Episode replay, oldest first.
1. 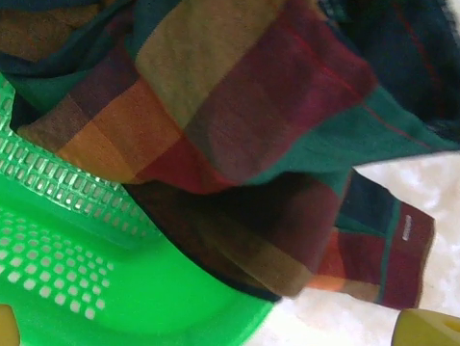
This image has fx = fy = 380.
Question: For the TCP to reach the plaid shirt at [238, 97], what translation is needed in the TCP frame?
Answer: right: 0.4 in, up: 1.7 in and forward: 2.3 in

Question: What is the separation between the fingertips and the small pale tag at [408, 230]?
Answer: approximately 10.2 in

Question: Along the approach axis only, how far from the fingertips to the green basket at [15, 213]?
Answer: approximately 4.8 in

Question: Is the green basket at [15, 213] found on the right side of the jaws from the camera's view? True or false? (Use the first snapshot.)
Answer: false

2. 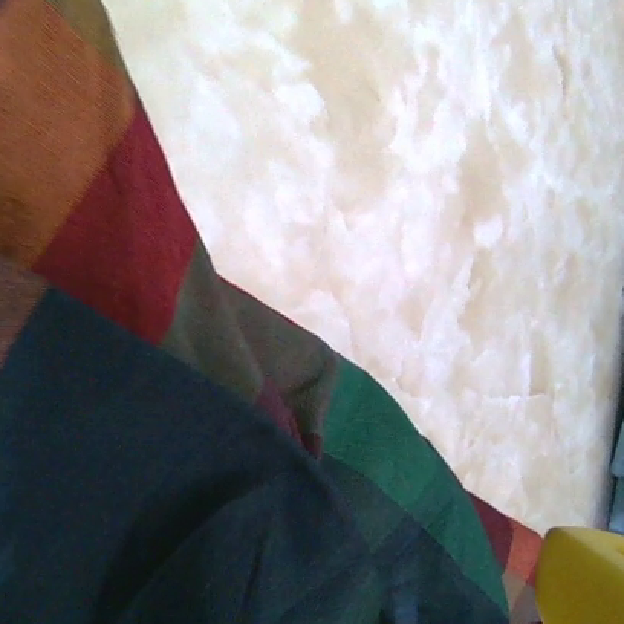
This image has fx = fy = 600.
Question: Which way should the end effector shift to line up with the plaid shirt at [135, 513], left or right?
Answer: left

